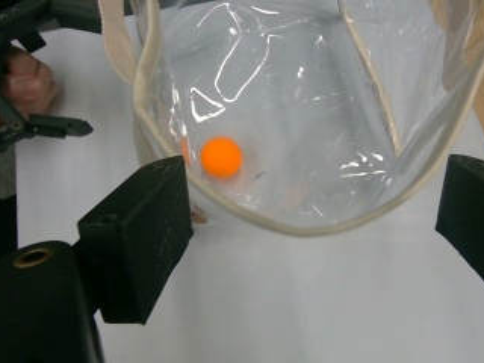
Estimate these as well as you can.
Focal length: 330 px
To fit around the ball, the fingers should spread 0.041 meters.
